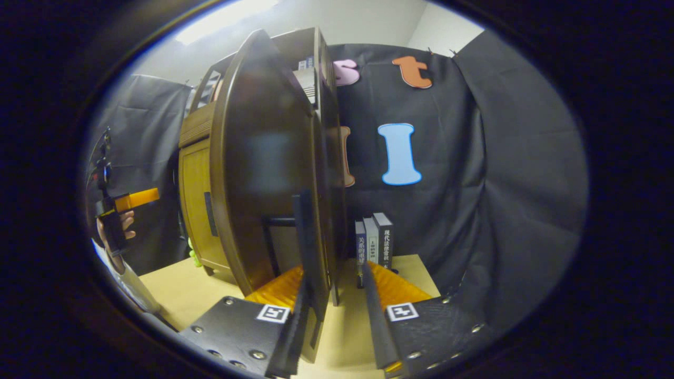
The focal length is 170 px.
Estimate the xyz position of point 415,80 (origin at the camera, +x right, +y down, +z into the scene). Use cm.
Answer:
(40.9, -68.3, 62.8)

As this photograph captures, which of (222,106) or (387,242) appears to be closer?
(222,106)

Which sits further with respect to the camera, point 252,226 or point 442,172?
point 442,172

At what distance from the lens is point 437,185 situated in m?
0.649

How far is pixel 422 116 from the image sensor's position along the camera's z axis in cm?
64.1

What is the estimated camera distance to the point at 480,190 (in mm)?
597

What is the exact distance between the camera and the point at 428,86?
61.7 centimetres

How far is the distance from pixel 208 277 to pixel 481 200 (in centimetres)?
131.4

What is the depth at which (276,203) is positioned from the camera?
14.7cm

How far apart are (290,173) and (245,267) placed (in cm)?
13.5

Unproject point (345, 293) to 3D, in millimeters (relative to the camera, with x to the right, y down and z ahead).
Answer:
(25, 370, 457)

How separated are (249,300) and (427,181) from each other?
0.746 m

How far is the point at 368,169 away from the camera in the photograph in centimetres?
70.5

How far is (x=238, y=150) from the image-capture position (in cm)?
9.0

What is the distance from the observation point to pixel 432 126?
633 mm

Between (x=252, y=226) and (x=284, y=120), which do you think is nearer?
(x=252, y=226)

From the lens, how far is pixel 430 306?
57 mm

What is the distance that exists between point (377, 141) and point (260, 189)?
66.8 cm

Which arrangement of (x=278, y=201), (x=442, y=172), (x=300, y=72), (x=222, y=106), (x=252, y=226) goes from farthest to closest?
(x=442, y=172) → (x=300, y=72) → (x=278, y=201) → (x=252, y=226) → (x=222, y=106)

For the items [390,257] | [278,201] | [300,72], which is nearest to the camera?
[278,201]

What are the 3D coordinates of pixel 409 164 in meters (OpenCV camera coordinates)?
(0.307, -0.142, 0.669)

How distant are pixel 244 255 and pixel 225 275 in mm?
702

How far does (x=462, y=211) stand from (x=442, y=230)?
0.141 metres
